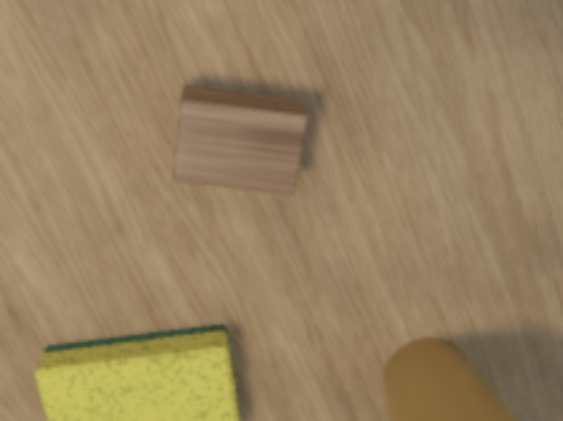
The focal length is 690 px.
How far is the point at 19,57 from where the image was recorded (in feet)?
1.081

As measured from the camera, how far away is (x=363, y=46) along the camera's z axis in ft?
1.121

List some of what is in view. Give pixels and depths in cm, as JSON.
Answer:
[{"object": "block", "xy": [239, 140], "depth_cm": 32.4}, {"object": "sponge", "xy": [140, 396], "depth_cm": 38.6}]

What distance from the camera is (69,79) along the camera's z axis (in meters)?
0.336

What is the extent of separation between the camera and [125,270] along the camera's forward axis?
0.382m
